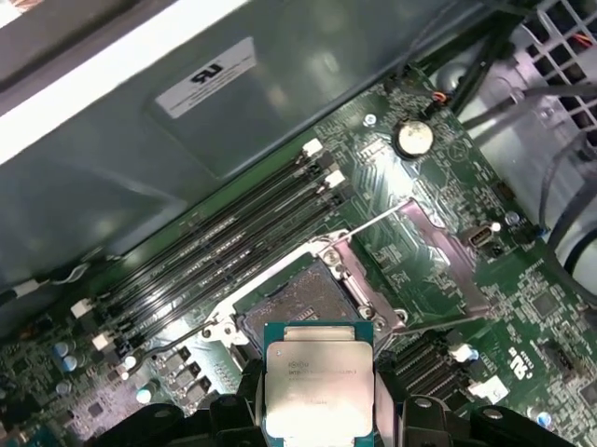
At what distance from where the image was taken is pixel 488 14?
0.750 feet

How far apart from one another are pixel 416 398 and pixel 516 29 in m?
0.227

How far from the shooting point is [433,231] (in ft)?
0.703

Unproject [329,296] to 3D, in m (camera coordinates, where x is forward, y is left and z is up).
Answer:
(0.207, -0.018, -0.038)

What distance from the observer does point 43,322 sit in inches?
8.12

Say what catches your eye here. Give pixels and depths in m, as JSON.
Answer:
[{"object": "dark socket", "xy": [298, 302], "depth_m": 0.206}, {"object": "cpu", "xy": [319, 382], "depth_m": 0.147}]

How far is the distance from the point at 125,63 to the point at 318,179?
0.151 m

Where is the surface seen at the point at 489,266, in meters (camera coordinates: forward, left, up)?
(0.214, -0.112, -0.022)

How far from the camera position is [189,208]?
211 mm

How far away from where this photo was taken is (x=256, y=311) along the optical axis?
0.674 ft

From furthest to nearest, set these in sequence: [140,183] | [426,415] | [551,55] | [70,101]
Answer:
[551,55] → [140,183] → [426,415] → [70,101]

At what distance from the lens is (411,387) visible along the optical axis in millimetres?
206

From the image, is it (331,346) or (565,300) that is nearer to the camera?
(331,346)

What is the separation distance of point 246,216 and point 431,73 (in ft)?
0.490

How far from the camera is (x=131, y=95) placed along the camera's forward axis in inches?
3.37

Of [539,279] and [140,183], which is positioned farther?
[539,279]

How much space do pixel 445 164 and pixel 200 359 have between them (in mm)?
181

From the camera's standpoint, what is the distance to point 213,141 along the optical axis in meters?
0.146
